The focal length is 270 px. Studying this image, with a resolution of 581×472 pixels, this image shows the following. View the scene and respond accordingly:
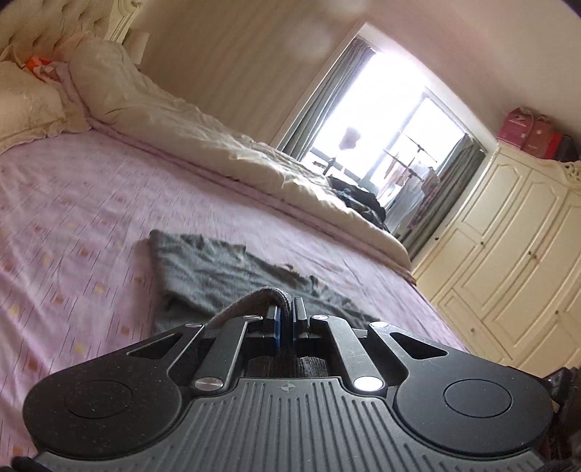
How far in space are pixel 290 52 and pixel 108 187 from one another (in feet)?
7.095

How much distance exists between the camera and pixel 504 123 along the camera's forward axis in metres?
1.862

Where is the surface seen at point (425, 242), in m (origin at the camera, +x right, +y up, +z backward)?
(1.659, -0.001, -2.957)

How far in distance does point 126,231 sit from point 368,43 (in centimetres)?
300.2

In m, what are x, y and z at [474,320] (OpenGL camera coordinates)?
(1.470, -0.616, -1.678)

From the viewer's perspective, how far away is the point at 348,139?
2.370 m

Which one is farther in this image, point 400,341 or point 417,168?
point 417,168

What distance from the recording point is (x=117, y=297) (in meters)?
0.262

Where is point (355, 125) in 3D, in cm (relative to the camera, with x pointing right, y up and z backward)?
(71.5, 123.2, -259.2)

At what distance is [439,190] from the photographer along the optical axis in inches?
107.79

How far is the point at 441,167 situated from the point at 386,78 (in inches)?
47.41

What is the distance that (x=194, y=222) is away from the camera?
1.695 ft

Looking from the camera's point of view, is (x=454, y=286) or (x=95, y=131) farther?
(x=454, y=286)

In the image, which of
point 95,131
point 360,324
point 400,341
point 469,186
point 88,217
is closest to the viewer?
point 400,341

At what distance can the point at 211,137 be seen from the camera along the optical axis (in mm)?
836

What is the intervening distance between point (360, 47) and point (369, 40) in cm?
12.4

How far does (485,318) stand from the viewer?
160.3 cm

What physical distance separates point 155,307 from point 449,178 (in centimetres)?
329.6

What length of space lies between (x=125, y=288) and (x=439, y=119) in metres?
3.397

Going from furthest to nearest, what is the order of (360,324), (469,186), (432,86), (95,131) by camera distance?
1. (469,186)
2. (432,86)
3. (95,131)
4. (360,324)

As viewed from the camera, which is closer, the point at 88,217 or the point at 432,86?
the point at 88,217

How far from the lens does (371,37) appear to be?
2038 millimetres

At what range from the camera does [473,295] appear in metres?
1.773
